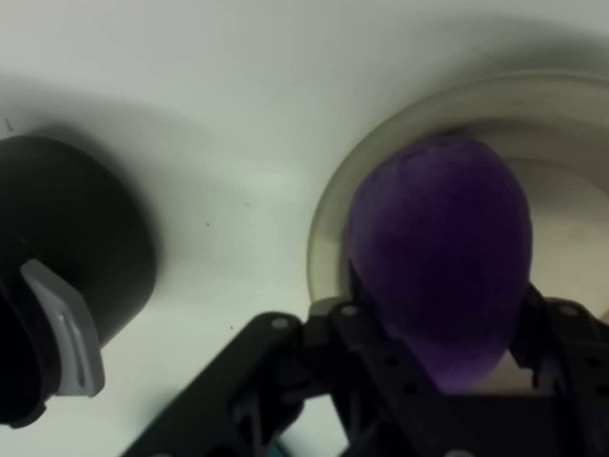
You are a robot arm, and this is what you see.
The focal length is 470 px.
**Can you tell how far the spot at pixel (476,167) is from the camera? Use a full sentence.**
The spot at pixel (476,167) lies at roughly 12.9 centimetres from the camera.

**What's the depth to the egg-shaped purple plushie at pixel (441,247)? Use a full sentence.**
Seen from the camera, the egg-shaped purple plushie at pixel (441,247) lies at a depth of 12.8 centimetres.

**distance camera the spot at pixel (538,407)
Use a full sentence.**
In camera coordinates, the spot at pixel (538,407) has a depth of 9.0 centimetres.

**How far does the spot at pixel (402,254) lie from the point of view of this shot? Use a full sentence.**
The estimated depth of the spot at pixel (402,254) from the camera is 13.3 centimetres.

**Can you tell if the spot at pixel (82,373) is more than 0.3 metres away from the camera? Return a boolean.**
false

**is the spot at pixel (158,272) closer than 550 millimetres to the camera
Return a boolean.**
true

